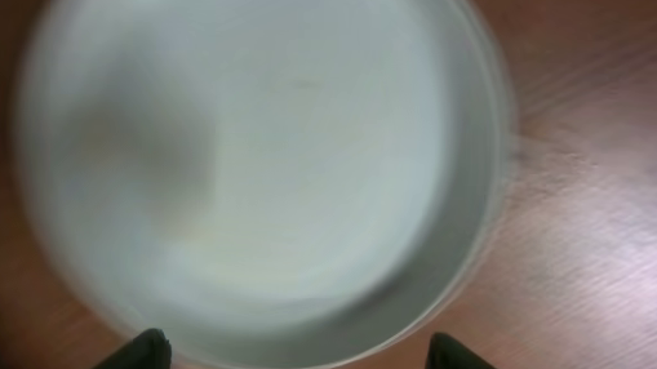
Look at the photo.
### Find the depth of the plate located at (260, 161).
A) 185 mm
B) 110 mm
A)

### What distance is the spot at pixel (408, 325) from the camera at?
A) 198 mm
B) 120 mm
C) 73 mm
A)

### Please estimate how far the spot at pixel (452, 34) lies from the plate located at (260, 161).
A) 56 mm
B) 19 mm
C) 33 mm
D) 95 mm
D)

### What's the distance from my viewpoint to the spot at pixel (116, 160)?
A) 181 mm
B) 101 mm
A)

